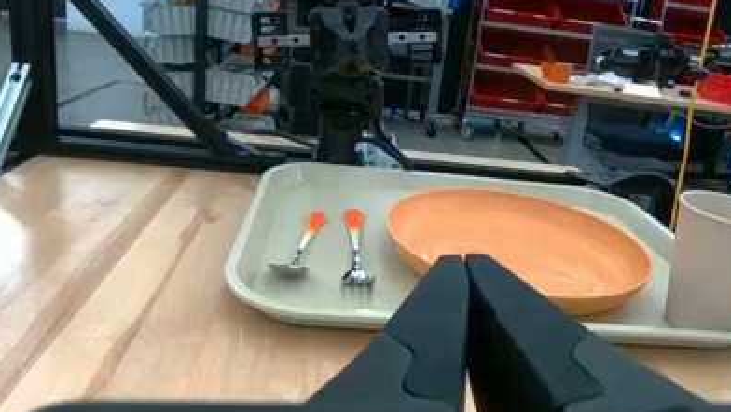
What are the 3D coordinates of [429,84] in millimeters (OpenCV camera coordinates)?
(442, -826, 4058)

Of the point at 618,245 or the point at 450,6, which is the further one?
the point at 450,6

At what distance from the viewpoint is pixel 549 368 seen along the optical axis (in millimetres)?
65

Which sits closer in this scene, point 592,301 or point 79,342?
point 79,342

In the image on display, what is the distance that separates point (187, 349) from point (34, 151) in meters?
0.440

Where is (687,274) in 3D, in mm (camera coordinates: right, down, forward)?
(255, 55, 464)

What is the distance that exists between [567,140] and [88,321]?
2687 mm

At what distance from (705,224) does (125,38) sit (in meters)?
0.615

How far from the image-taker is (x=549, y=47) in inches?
155.65

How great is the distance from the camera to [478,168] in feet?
2.657

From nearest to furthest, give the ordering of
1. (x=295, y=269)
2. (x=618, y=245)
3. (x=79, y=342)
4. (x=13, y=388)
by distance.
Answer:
(x=13, y=388)
(x=79, y=342)
(x=295, y=269)
(x=618, y=245)

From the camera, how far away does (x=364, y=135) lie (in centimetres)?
77.2

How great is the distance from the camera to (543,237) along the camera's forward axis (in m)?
0.616

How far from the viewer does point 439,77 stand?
405.9cm

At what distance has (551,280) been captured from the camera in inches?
21.14

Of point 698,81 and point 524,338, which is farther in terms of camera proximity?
point 698,81

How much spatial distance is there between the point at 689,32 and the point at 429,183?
4154mm

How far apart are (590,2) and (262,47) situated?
3.897 meters

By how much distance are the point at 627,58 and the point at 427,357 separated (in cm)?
284.9

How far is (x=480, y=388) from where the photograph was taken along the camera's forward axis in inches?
3.52

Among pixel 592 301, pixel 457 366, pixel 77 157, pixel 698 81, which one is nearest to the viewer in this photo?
pixel 457 366

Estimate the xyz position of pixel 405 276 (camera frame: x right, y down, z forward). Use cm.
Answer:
(3.6, 6.1, 52.7)

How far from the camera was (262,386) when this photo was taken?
0.376 m
